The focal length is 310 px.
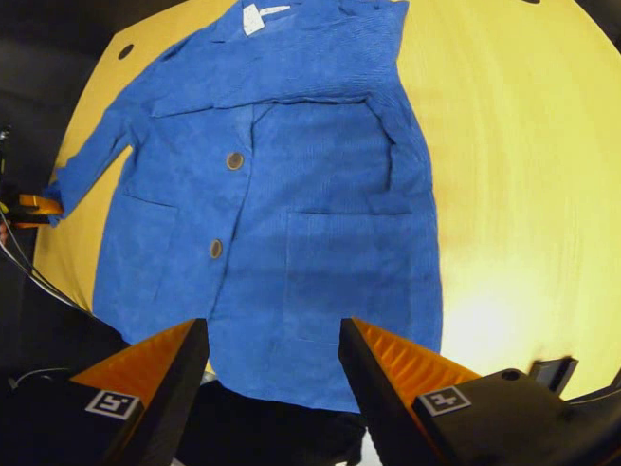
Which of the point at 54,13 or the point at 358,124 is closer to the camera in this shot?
the point at 358,124

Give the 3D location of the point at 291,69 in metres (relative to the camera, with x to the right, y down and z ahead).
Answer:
(-0.017, -0.228, 0.326)

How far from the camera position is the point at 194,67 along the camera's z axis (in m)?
0.384

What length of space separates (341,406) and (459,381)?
0.216 metres

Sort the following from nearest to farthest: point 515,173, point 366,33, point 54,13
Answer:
1. point 515,173
2. point 366,33
3. point 54,13

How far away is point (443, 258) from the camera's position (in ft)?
0.856

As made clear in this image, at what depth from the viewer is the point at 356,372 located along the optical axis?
11.8 cm

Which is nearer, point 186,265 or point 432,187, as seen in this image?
point 432,187

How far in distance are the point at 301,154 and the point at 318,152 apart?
0.018 meters

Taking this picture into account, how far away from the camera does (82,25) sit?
446 mm

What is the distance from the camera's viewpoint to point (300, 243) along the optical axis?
0.291m

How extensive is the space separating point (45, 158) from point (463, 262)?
112.2 cm

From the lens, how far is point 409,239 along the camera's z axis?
260 millimetres

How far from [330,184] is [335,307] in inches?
5.19

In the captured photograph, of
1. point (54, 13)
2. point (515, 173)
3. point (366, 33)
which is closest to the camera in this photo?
point (515, 173)

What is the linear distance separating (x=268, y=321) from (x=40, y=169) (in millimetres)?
972

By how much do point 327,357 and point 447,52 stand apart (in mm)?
406

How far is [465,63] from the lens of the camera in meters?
0.273

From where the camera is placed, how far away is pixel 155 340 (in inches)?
4.57

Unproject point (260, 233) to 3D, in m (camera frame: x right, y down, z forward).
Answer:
(-0.051, 0.000, 0.304)

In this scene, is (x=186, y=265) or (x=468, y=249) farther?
(x=186, y=265)

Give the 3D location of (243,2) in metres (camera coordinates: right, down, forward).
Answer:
(-0.101, -0.467, 0.385)

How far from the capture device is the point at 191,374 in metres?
0.105
